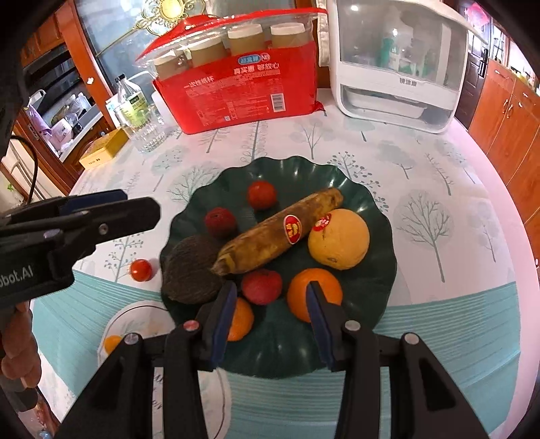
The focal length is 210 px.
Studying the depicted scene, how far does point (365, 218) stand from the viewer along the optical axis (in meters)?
0.193

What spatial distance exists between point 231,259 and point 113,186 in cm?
39.1

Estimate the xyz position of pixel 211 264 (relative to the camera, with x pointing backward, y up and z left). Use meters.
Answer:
(-0.161, -0.026, 0.048)

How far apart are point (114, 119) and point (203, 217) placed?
59.0cm

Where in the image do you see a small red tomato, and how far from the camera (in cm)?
(141,270), 20.7 cm

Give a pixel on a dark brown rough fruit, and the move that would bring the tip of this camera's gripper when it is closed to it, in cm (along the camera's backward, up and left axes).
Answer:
(189, 270), offset (-3.0, 0.5, 6.8)

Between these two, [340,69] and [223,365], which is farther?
[340,69]

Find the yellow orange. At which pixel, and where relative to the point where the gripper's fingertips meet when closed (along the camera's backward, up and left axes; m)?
(338, 240), offset (-0.029, 0.030, -0.053)

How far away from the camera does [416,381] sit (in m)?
0.042

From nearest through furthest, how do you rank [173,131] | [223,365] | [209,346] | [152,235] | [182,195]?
[209,346], [223,365], [152,235], [182,195], [173,131]

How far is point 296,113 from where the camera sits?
342 millimetres

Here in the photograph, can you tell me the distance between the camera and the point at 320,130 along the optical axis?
31.2 centimetres

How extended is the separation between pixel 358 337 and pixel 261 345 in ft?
0.380

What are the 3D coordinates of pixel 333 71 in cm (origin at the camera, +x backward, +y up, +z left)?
(-26.7, 28.0, -11.0)

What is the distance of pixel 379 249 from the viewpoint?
17.3 cm

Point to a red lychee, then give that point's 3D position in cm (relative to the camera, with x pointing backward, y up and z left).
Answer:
(262, 285), at (-16.1, -4.3, 0.7)

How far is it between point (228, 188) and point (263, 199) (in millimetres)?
55

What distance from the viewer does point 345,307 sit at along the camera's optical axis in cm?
16.0

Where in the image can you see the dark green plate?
(378, 280)

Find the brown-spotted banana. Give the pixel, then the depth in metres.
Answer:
[270, 240], 0.169 metres

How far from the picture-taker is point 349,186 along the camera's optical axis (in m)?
0.213

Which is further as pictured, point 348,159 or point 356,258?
point 348,159

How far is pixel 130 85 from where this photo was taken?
345 millimetres
